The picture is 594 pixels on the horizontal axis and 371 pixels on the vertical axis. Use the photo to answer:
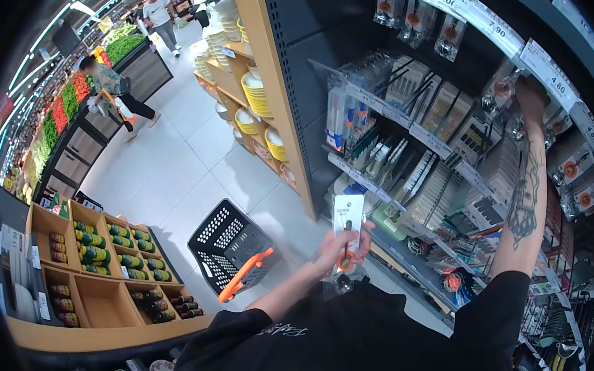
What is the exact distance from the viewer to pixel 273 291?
15.12 inches

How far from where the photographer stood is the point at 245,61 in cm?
73.8

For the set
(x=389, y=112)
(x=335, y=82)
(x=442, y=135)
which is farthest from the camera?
(x=442, y=135)

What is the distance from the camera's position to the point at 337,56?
51.9 cm

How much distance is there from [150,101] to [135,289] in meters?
2.838

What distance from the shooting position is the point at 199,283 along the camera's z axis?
1561 millimetres

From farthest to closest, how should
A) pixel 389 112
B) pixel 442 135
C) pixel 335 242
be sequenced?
pixel 442 135 → pixel 389 112 → pixel 335 242

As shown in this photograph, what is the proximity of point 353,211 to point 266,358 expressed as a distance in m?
0.285

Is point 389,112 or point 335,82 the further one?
point 335,82

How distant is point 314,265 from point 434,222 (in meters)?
0.575

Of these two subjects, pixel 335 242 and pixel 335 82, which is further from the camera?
pixel 335 82

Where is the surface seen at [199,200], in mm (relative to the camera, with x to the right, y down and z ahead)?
(-905, 130, 1837)

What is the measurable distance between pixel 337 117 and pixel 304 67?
0.190 m

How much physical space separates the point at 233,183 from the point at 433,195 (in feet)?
5.147

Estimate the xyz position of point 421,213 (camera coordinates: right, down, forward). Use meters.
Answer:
(0.474, 0.103, 0.718)

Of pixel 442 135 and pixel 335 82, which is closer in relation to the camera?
pixel 335 82

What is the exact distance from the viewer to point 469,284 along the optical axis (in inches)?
32.48

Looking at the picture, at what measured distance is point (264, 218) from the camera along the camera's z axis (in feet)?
5.374

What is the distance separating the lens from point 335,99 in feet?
1.849

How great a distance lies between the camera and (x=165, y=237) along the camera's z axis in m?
1.745

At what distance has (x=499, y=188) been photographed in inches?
13.55

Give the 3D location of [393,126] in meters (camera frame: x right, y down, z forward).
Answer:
(0.399, -0.252, 0.807)

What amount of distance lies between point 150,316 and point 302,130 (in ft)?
4.803
